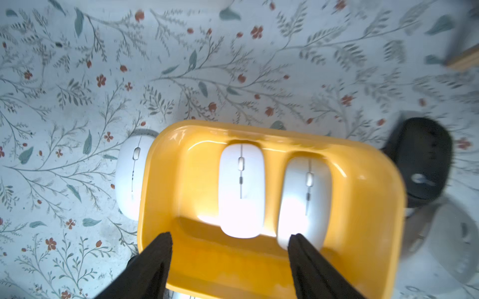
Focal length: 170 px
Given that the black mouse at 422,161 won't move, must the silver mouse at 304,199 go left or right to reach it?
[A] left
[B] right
[B] right
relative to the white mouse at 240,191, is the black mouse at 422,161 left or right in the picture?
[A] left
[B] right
[B] right
